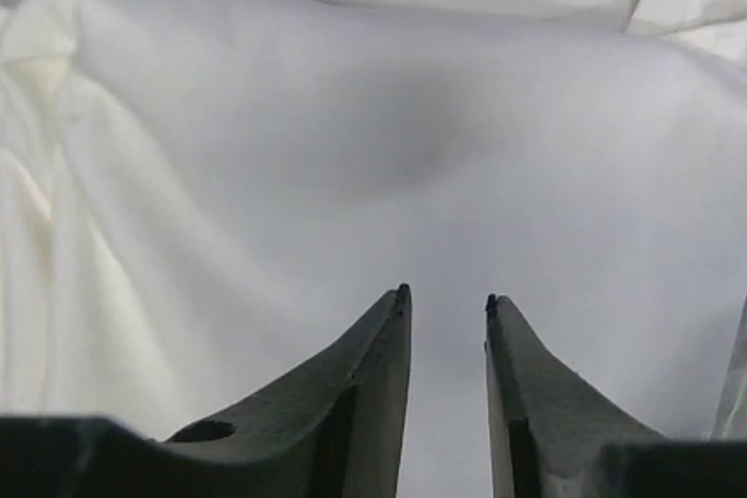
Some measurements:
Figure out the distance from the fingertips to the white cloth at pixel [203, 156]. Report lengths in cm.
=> Approx. 8.9 centimeters.
